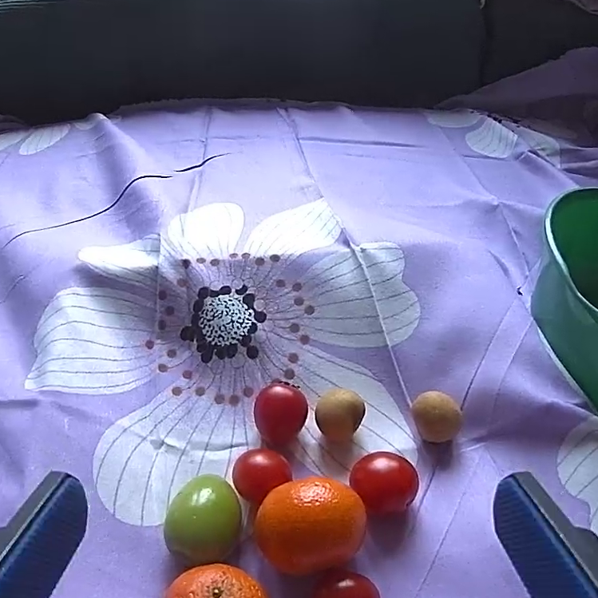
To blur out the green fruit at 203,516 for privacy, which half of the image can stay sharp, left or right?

right

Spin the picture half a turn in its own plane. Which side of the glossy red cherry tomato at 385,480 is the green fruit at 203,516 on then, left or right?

right

